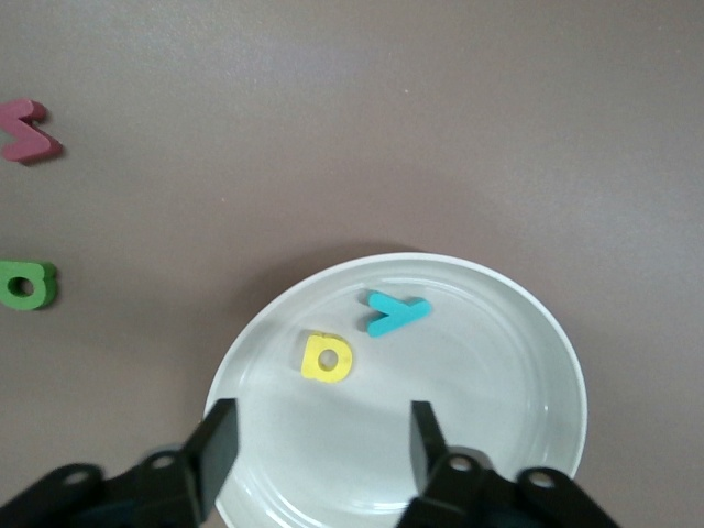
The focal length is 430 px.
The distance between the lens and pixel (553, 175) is 22.2 centimeters.
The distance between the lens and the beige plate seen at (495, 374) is 23.2 centimeters.
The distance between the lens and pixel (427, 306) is 22.0 centimeters.
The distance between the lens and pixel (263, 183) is 21.1 centimeters.
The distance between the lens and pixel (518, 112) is 21.4 centimeters.
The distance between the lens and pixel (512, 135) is 21.6 centimeters.
